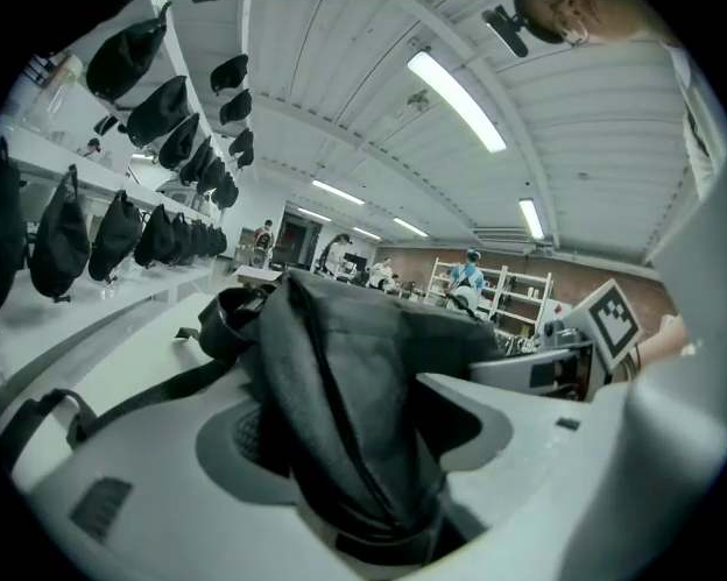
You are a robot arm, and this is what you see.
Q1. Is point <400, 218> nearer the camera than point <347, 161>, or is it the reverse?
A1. Point <347, 161>.

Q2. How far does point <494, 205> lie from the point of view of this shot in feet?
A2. About 8.6 feet.

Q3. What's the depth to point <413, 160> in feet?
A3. About 7.6 feet.

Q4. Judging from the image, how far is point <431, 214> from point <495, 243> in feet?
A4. About 5.6 feet.

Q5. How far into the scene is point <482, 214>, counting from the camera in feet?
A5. About 10.2 feet.

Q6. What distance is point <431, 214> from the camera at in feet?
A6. About 12.9 feet.

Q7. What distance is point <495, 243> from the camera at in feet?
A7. About 11.5 feet.

